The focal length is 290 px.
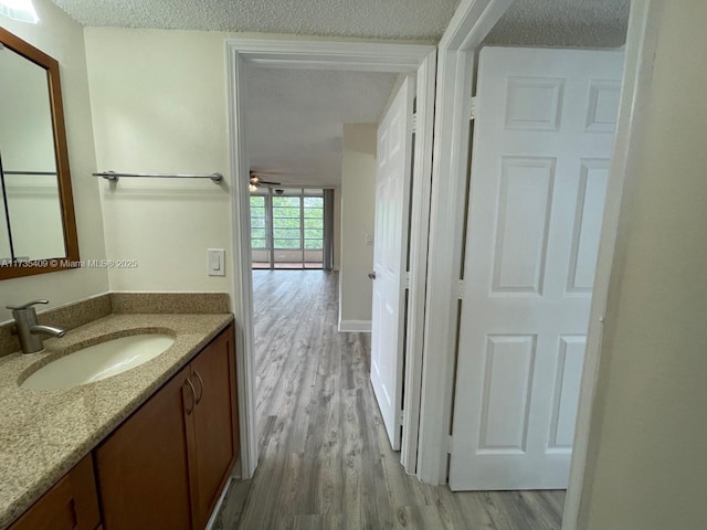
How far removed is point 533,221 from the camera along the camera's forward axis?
120 cm

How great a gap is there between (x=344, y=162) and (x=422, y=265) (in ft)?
6.86

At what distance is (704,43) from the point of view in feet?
1.20

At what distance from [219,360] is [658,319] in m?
1.34

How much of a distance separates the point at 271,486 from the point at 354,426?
61 centimetres

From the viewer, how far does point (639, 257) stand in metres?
0.46

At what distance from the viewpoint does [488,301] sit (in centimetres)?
126

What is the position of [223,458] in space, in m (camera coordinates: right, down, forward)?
(-0.58, 0.87, 1.28)

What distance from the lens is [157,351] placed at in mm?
1158

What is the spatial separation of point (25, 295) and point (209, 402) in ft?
2.43

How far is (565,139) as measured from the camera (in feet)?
3.83

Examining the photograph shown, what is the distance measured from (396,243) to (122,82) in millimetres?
1460

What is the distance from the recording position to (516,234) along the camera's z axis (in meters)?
1.21

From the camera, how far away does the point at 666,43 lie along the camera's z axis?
1.35 ft

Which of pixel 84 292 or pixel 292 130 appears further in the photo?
pixel 292 130

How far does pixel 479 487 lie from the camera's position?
4.64 ft

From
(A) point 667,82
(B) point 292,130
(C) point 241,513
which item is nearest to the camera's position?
(A) point 667,82

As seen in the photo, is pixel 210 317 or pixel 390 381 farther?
pixel 390 381

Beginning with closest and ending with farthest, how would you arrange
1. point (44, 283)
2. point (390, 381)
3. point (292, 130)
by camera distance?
point (44, 283)
point (390, 381)
point (292, 130)

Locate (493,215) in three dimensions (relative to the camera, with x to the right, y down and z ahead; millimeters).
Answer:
(591, -208, 1206)

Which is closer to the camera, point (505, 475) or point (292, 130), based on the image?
point (505, 475)

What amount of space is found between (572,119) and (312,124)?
226cm

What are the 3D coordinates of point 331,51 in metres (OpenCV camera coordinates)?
(-0.09, -0.94, 1.25)
